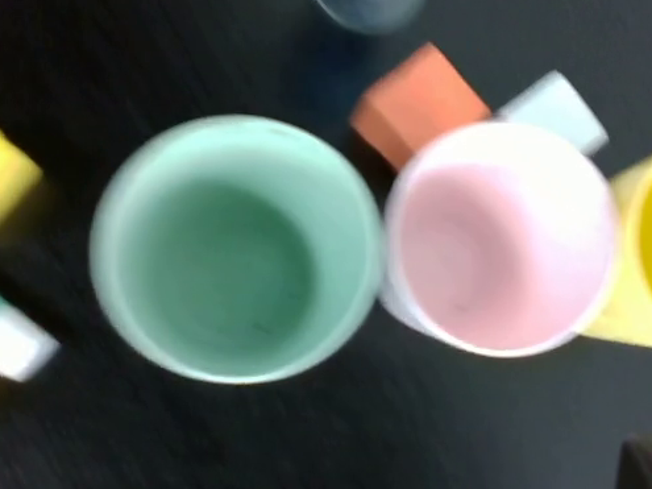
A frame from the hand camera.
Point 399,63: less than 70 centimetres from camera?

yes

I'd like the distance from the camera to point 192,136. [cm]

23.7 centimetres

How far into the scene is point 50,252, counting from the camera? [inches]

12.9 inches

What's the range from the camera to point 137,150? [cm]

33.8 centimetres

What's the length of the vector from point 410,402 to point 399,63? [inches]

5.9 inches

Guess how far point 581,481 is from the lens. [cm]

34.4 centimetres

